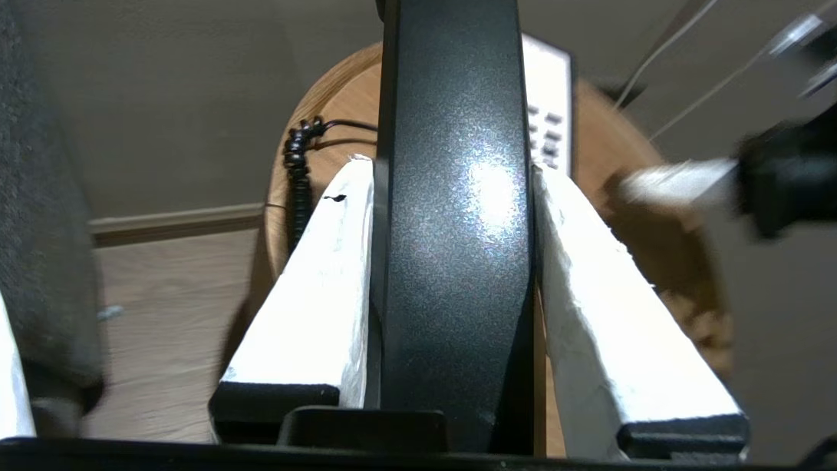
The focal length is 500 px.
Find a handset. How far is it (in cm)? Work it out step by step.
Pixel: (449, 240)
Edges: (377, 185), (528, 185)
Span in pixels = 528 - 377 = 151 px
True span: about 3.5 cm
Depth = focal length * true span / span in pixels = 500 * 3.5 / 151 = 11.6 cm
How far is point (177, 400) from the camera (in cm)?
77.8
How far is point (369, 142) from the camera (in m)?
0.394
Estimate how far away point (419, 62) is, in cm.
12.4
